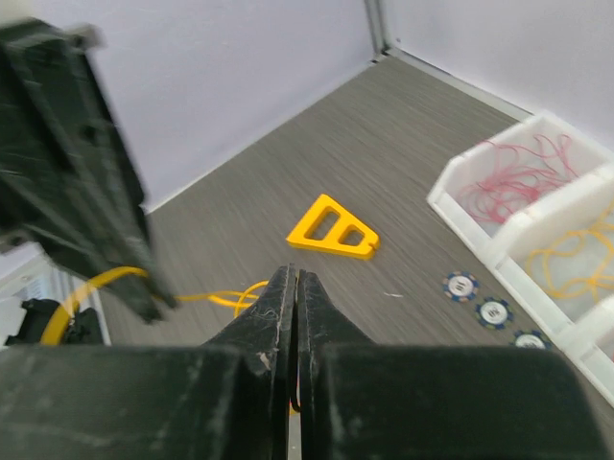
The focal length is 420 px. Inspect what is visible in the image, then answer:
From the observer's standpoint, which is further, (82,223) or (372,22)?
(372,22)

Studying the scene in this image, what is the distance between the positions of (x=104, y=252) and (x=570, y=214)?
476 millimetres

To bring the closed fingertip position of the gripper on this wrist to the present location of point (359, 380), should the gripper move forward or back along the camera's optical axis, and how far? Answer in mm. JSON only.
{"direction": "back", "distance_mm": 117}

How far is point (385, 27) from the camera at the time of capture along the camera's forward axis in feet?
2.79

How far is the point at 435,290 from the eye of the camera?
1.695 feet

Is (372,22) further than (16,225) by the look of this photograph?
Yes

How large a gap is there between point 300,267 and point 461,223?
0.23 meters

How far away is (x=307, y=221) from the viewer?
627mm

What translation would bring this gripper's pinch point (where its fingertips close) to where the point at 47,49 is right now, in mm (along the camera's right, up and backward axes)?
(-98, 88, -11)

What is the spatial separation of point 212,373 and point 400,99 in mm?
777

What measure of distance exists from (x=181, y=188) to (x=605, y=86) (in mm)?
686

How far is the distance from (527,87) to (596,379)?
0.44 metres

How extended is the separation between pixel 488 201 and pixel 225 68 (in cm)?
51.5

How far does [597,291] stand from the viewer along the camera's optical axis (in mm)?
453

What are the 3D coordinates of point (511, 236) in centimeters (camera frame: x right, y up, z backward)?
(22.4, -0.7, -45.3)

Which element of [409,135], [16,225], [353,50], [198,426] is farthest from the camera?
[353,50]

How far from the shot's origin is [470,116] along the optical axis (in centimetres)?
67.1

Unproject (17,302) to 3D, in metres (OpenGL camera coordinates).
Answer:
(-0.356, -0.089, -0.503)

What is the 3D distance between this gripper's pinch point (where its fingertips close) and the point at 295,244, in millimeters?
472

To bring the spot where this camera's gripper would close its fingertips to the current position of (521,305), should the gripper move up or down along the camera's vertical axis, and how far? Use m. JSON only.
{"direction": "down", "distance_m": 0.064}

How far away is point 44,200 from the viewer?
165 millimetres

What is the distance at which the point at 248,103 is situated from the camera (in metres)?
0.83

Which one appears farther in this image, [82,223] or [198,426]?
[82,223]

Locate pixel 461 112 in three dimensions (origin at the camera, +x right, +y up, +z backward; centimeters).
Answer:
(25.5, 19.4, -68.3)

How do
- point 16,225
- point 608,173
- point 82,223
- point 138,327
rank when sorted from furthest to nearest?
point 138,327
point 608,173
point 16,225
point 82,223

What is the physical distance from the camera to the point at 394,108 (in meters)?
0.74

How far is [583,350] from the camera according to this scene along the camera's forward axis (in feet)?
1.28
